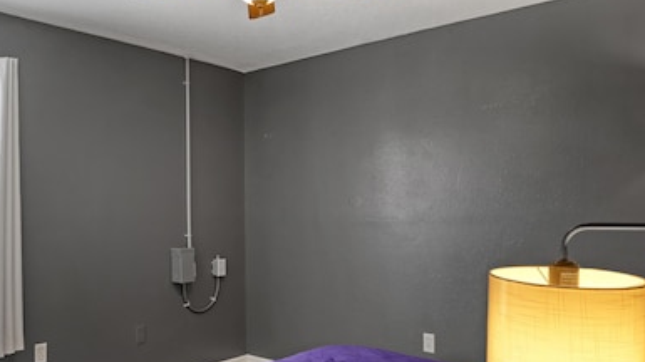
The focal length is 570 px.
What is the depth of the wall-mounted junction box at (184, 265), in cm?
424.2
